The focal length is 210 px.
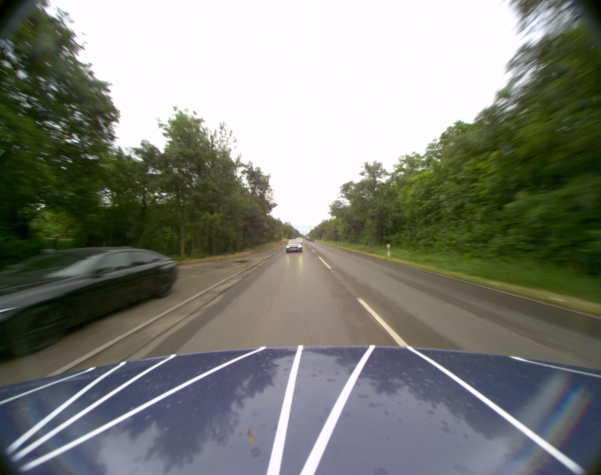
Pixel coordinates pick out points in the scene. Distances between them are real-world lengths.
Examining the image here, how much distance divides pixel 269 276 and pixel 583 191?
11020 mm

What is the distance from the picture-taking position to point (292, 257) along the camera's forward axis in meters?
18.3

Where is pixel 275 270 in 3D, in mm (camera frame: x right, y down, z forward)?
(-1331, 1766, 11210)

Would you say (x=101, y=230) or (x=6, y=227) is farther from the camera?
(x=101, y=230)

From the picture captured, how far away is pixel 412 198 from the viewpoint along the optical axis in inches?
692

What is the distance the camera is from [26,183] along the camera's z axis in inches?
355

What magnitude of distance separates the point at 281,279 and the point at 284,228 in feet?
190

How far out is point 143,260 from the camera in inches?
217

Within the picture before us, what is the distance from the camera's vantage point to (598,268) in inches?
264

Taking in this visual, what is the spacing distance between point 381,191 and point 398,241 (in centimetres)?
923

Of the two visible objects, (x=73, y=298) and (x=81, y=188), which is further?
(x=81, y=188)

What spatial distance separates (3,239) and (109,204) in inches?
257

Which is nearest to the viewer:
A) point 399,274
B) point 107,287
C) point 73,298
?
point 73,298

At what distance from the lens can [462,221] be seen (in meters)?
14.1

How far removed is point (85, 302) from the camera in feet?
12.1

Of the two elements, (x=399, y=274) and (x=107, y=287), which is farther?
(x=399, y=274)

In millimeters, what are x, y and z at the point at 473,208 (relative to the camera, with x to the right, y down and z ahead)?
(11062, -1852, 13507)

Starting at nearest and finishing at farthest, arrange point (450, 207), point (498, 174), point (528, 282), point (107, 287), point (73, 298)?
point (73, 298) < point (107, 287) < point (528, 282) < point (498, 174) < point (450, 207)

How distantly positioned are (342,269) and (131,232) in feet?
57.3

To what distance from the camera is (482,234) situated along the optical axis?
441 inches

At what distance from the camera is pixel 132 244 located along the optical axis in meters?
19.4

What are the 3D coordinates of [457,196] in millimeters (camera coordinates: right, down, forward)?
(10789, -2773, 14569)

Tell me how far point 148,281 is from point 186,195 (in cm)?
1433
